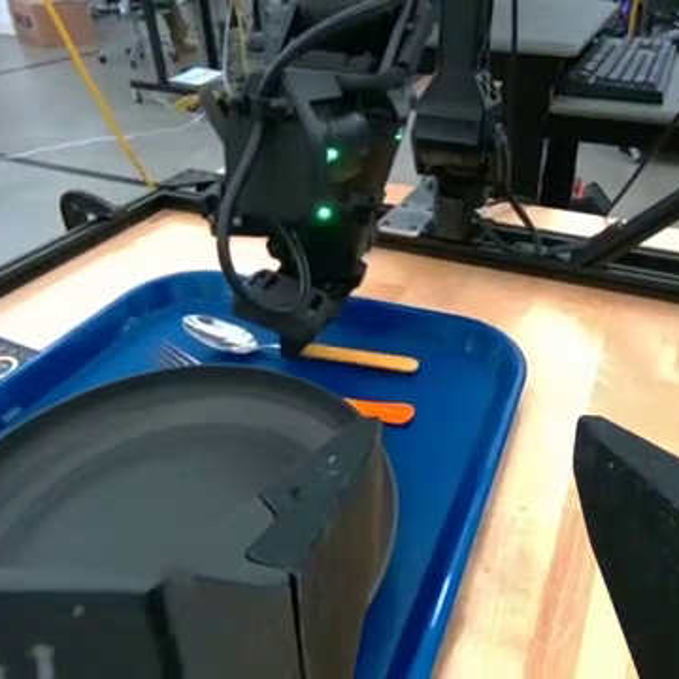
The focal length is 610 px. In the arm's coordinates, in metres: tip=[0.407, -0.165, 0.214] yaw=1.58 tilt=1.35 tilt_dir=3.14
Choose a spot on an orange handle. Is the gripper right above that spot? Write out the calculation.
Orange handle: pixel (393, 414)
Where the gripper would land: below the picture
Error right in the picture ≈ -0.021 m
Error up in the picture ≈ 0.265 m
Picture right, in the arm's axes = (cos(yaw), sin(yaw)) = (cos(1.58), sin(1.58)) = (-0.009, 1.000)
Picture up, in the arm's axes = (-sin(yaw), cos(yaw)) = (-1.000, -0.009)
Move = error right * picture right + error up * picture up = -0.021 * (-0.009, 1.000) + 0.265 * (-1.000, -0.009) = (-0.265, -0.023) m
New position = tip + move = (0.407, -0.165) + (-0.265, -0.023) = (0.142, -0.188) m
Distance to move = sqrt((-0.265)^2 + (-0.023)^2) = 0.266 m
Lined up (within 0.02 m)? 0.266 >= 0.02, so no
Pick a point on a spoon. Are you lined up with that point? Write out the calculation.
Spoon: pixel (214, 331)
Where the gripper would land: below the picture
Error right in the picture ≈ -0.176 m
Error up in the picture ≈ 0.356 m
Picture right, in the arm's axes = (cos(yaw), sin(yaw)) = (cos(1.58), sin(1.58)) = (-0.009, 1.000)
Picture up, in the arm's axes = (-sin(yaw), cos(yaw)) = (-1.000, -0.009)
Move = error right * picture right + error up * picture up = -0.176 * (-0.009, 1.000) + 0.356 * (-1.000, -0.009) = (-0.354, -0.179) m
New position = tip + move = (0.407, -0.165) + (-0.354, -0.179) = (0.053, -0.344) m
Distance to move = sqrt((-0.354)^2 + (-0.179)^2) = 0.397 m
Lined up (within 0.02 m)? 0.397 >= 0.02, so no
